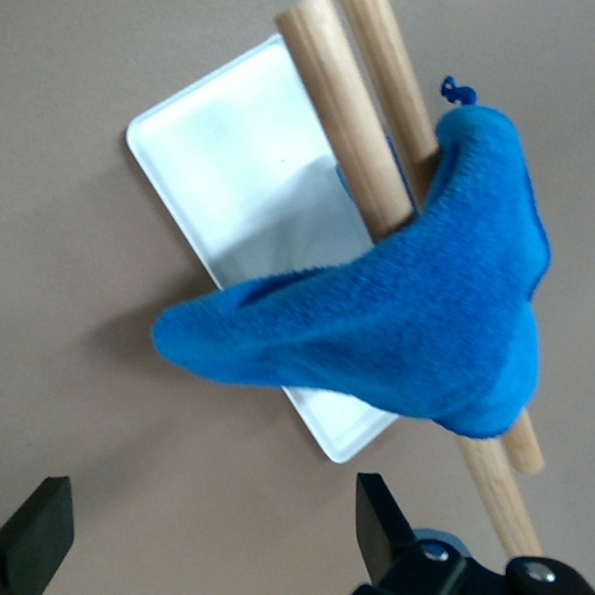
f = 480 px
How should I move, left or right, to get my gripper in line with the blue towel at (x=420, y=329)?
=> Right for the blue towel at (x=420, y=329).
